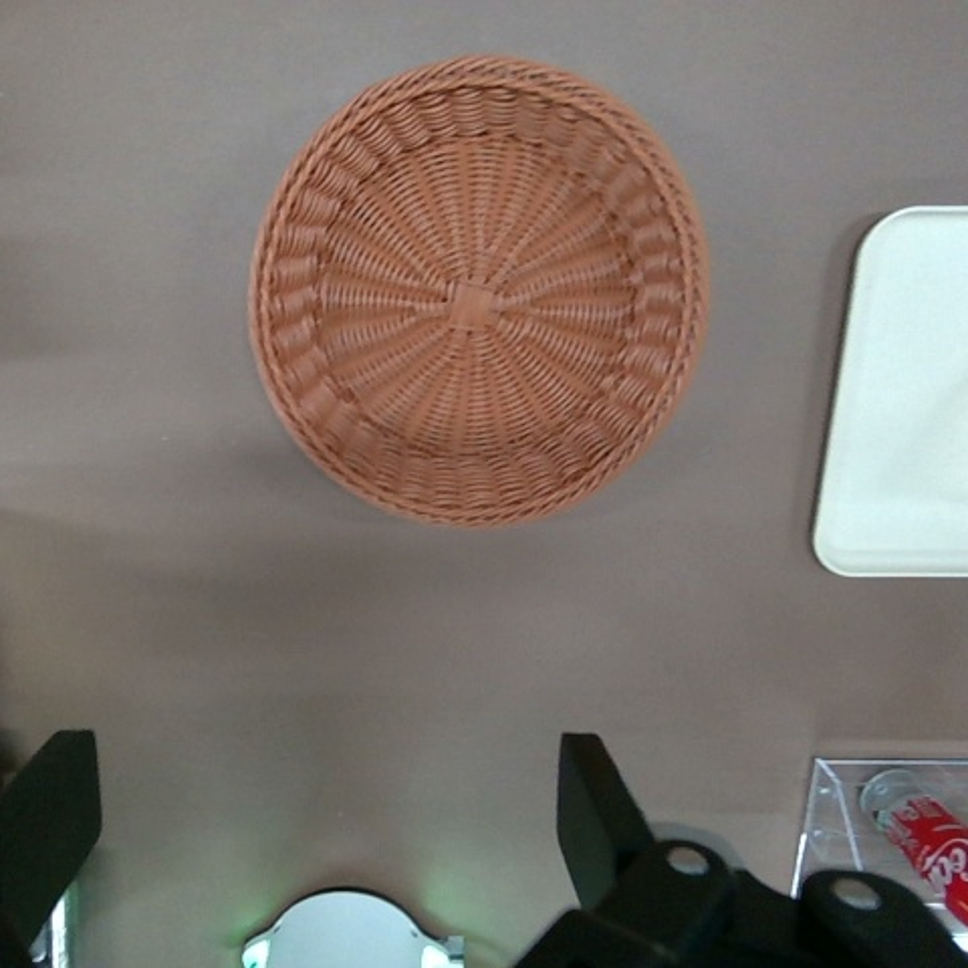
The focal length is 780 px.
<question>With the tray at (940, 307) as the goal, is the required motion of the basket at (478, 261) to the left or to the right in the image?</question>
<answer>Right.</answer>
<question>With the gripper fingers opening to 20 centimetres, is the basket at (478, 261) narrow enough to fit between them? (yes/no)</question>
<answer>No.</answer>
